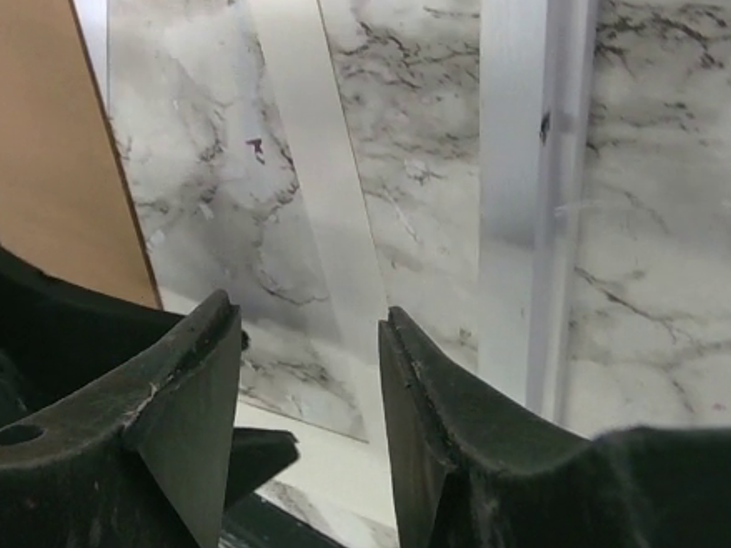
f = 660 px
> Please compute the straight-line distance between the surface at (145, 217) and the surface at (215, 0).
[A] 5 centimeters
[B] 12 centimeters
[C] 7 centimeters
[B] 12 centimeters
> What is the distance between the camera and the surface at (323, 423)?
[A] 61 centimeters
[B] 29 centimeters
[B] 29 centimeters
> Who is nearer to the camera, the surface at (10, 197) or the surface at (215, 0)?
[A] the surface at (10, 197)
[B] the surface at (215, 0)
[B] the surface at (215, 0)
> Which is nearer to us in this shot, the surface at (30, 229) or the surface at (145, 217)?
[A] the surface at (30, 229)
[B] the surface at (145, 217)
[B] the surface at (145, 217)
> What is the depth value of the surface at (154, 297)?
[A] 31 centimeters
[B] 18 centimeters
[A] 31 centimeters
